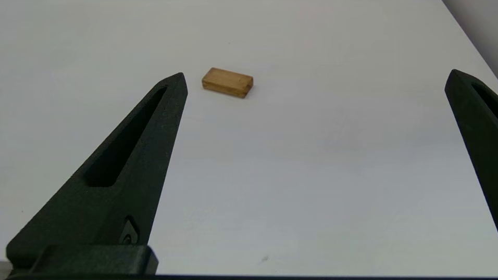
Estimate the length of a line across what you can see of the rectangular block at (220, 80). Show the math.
Actual size ~ 6.0 cm
Endpoints: (203, 76), (251, 88)
Size in pixels = sqrt((251 - 203)**2 + (88 - 76)**2) = 49 px
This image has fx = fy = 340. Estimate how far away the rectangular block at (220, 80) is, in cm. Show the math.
Distance from the camera = focal length * actual size / size in pixels = 340 * 6.0 / 49 = 41.6 cm
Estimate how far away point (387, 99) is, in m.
0.402
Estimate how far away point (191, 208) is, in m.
0.288
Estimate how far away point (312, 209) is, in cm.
28.7
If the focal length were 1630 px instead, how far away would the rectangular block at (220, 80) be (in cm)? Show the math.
Distance from the camera = focal length * actual size / size in pixels = 1630 * 6.0 / 49 = 199.6 cm
